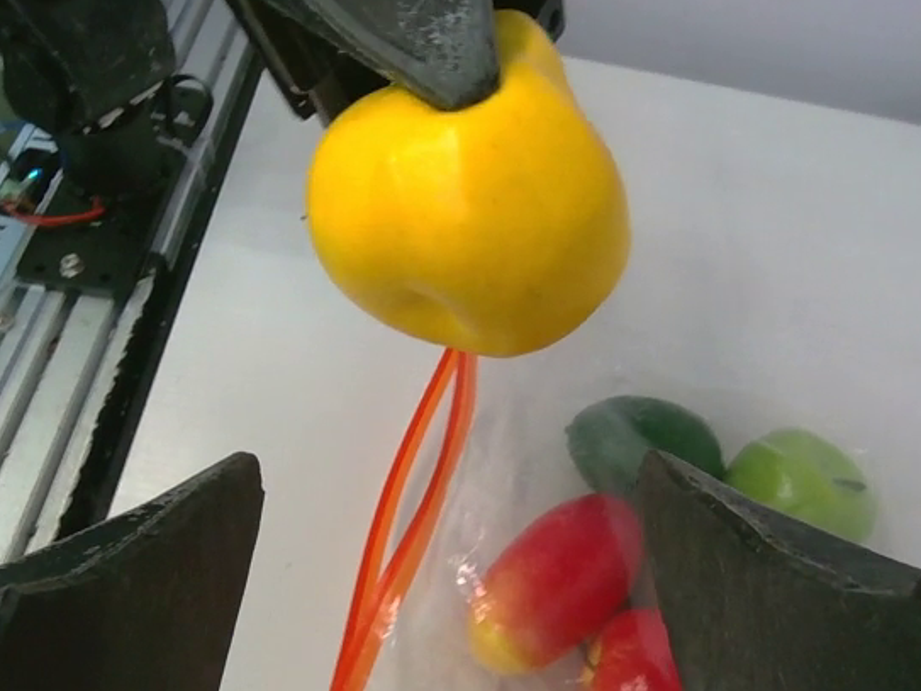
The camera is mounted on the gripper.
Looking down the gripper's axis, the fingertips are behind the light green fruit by 4.1 in.
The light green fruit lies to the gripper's right.
